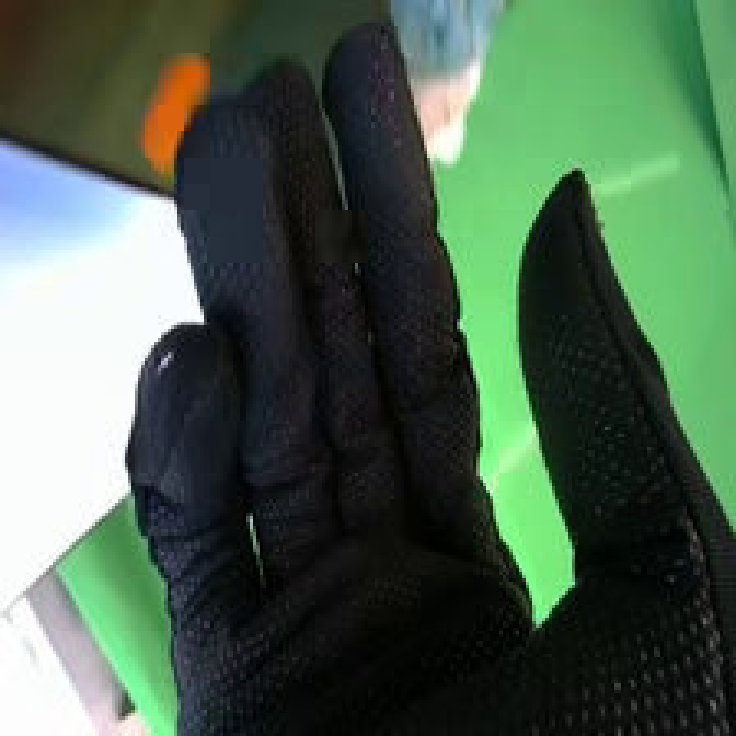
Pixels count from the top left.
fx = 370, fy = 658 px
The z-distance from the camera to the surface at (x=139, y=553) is 0.857 m.
